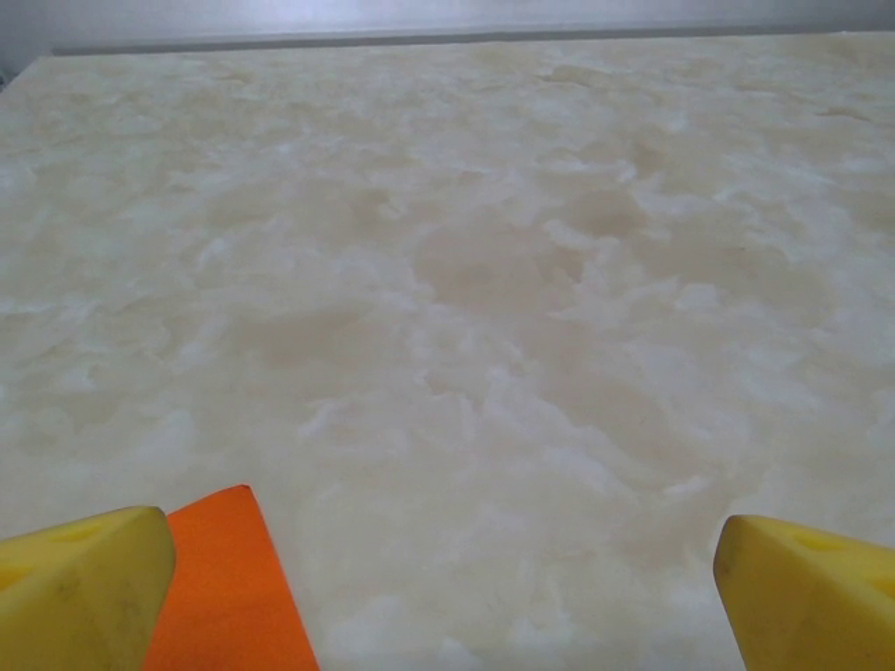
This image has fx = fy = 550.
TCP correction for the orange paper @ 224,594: 59 mm to the left; 55 mm down.
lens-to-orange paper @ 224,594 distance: 148 mm.
